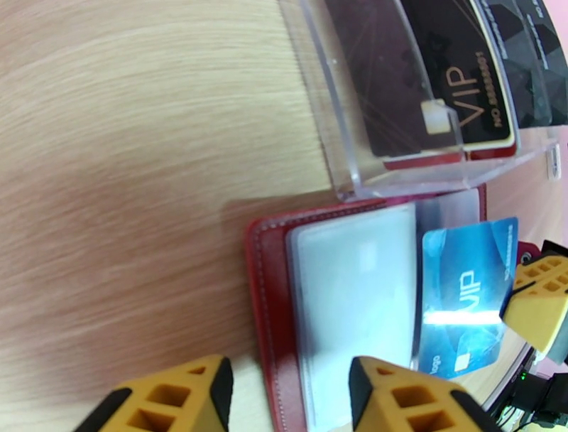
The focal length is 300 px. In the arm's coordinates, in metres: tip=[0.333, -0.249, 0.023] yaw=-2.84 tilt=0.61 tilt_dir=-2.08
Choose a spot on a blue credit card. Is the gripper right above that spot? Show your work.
Blue credit card: at (465, 284)
Spot straight below the gripper: (284, 358)
Offset right in the image ≈ 0.081 m
Offset up in the image ≈ 0.019 m
Image right, in the arm's axes = (cos(yaw), sin(yaw)) = (cos(-2.84), sin(-2.84)) = (-0.955, -0.297)
Image up, in the arm's axes = (-sin(yaw), cos(yaw)) = (0.297, -0.955)
Move = offset right × image right + offset up × image up = 0.081 × (-0.955, -0.297) + 0.019 × (0.297, -0.955) = (-0.072, -0.042) m
New position = tip + move = (0.333, -0.249) + (-0.072, -0.042) = (0.261, -0.291) m
Distance to move = √((-0.072)² + (-0.042)²) = 0.083 m
Lined up (within 0.02 m)? 0.083 ≥ 0.02, so no
